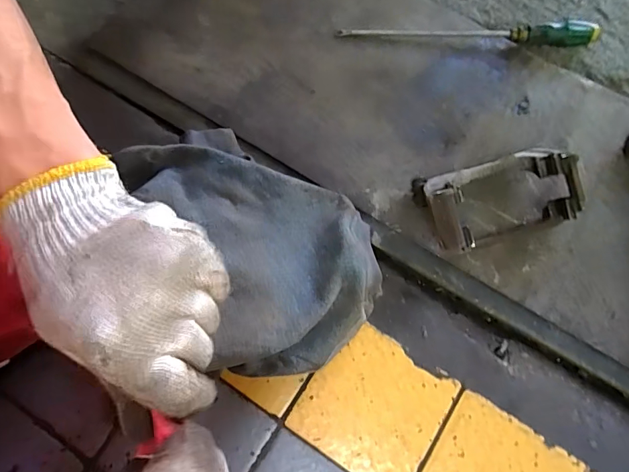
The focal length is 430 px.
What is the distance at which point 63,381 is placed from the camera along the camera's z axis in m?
0.496

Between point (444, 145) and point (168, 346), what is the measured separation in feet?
1.637

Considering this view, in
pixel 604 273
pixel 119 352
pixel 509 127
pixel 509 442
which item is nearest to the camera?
pixel 119 352

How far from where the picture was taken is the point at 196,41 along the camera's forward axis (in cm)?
64.7

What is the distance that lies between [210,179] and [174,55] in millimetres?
283

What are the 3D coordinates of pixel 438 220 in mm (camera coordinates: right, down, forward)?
(147, -18, 508)

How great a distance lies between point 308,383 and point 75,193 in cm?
34.7

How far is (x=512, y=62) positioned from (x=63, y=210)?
64.6cm

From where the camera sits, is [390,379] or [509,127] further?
[509,127]

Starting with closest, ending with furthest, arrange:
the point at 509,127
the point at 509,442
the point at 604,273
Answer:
1. the point at 509,442
2. the point at 604,273
3. the point at 509,127

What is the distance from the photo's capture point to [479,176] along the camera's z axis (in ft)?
1.841

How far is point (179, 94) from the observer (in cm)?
63.1

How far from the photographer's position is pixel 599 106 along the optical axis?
620 mm

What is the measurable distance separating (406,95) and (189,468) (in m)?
0.555

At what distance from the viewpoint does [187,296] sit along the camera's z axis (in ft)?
0.772

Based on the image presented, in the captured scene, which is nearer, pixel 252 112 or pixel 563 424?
pixel 563 424

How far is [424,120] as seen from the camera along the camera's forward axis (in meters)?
0.611

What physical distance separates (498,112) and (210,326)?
539 millimetres

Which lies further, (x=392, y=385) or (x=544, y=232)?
(x=544, y=232)

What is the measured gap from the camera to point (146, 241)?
0.231m

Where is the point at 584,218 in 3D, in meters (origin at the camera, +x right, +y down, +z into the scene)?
(0.359, -0.024, 0.568)

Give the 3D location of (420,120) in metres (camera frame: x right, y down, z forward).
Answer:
(0.151, -0.165, 0.611)

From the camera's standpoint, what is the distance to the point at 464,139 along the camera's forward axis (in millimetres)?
610
